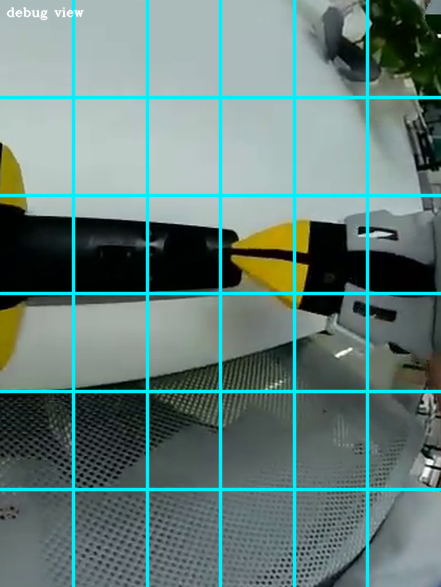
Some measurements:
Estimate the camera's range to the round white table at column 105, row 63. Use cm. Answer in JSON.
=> {"answer_cm": 12.4}
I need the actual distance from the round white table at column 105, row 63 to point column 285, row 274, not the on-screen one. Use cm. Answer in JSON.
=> {"answer_cm": 17.9}
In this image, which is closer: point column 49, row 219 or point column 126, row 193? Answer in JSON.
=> {"answer": "point column 49, row 219"}
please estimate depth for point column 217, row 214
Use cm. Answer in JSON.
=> {"answer_cm": 19.1}
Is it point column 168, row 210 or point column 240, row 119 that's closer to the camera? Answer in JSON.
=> {"answer": "point column 168, row 210"}
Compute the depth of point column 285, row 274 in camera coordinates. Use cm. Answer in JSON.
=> {"answer_cm": 15.3}
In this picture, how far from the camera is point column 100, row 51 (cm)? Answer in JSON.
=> {"answer_cm": 12.0}
